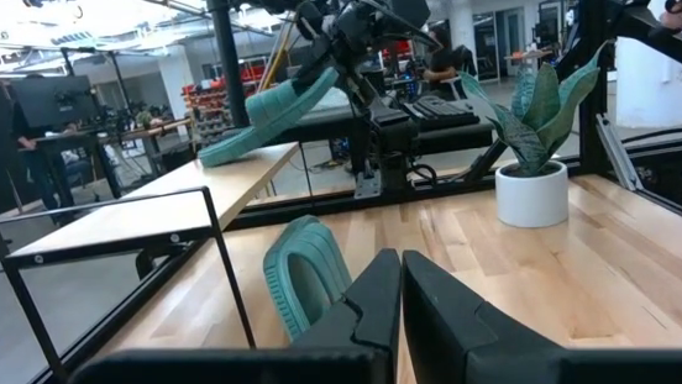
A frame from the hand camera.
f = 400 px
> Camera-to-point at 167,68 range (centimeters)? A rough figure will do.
408 cm, roughly.
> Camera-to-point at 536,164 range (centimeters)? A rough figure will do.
53 cm, roughly.
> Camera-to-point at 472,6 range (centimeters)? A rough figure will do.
355 cm, roughly.
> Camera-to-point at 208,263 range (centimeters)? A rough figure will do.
60 cm, roughly.
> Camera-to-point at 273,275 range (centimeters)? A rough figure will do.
32 cm, roughly.
